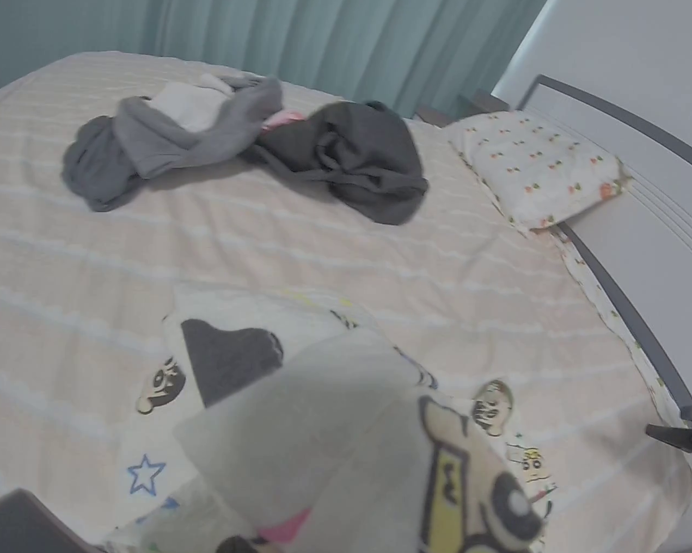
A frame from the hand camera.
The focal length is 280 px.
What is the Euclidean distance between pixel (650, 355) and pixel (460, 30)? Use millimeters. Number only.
1582

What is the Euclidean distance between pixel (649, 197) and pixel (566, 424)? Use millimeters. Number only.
693

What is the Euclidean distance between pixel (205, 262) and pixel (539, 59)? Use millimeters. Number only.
1547

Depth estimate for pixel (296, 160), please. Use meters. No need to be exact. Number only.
0.42

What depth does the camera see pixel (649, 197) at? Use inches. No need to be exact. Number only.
18

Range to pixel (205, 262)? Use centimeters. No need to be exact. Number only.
30

